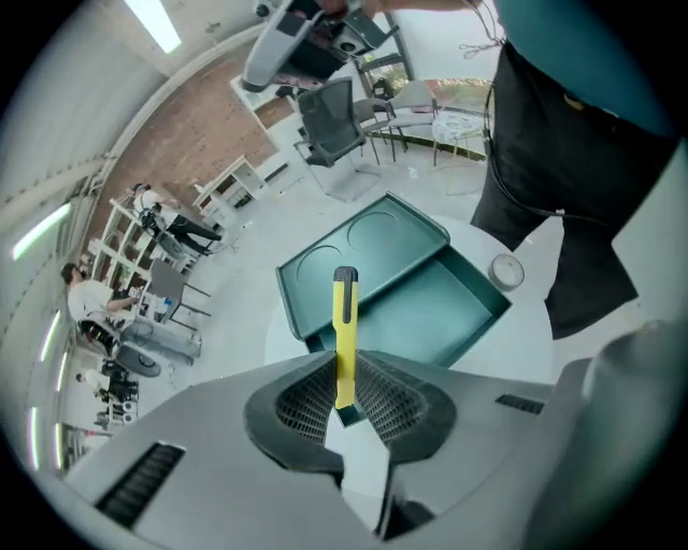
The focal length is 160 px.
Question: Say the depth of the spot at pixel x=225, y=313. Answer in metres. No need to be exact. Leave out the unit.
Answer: 2.2

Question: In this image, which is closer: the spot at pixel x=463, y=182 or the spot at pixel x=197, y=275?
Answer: spot at pixel x=463, y=182

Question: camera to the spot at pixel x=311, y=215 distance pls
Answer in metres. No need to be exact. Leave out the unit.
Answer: 2.5

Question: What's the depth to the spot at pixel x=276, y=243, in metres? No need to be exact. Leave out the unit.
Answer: 2.5

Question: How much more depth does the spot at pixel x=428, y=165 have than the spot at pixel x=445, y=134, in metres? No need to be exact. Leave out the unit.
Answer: 0.8

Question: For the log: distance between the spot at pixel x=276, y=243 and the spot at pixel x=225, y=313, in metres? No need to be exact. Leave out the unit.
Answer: 1.4

